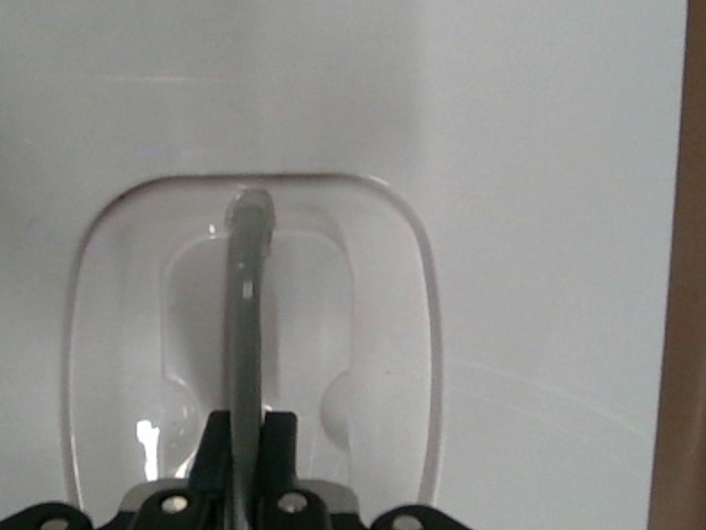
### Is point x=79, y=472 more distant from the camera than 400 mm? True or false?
false

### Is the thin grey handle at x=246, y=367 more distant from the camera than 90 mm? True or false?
true

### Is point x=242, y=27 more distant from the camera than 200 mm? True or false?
false

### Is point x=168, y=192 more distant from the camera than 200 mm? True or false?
false

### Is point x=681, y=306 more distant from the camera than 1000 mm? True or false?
false

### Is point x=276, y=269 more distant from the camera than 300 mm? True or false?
false

